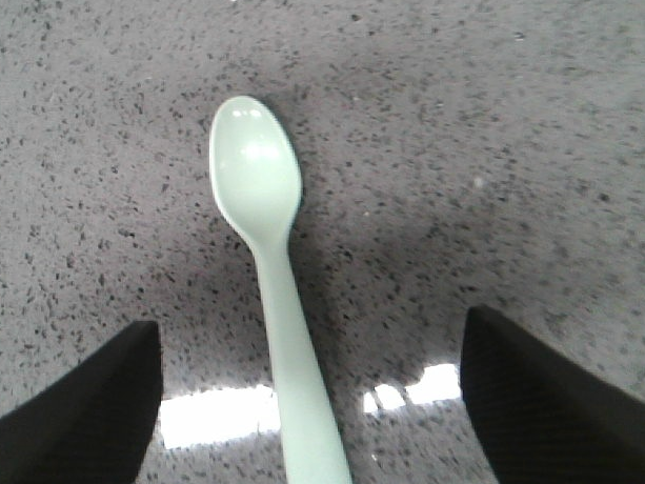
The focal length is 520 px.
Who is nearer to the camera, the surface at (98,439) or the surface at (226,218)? the surface at (98,439)
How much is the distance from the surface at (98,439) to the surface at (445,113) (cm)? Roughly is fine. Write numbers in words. seventeen centimetres
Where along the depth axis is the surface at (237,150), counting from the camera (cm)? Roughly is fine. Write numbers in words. nineteen centimetres
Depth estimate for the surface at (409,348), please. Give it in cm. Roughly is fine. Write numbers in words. twenty centimetres
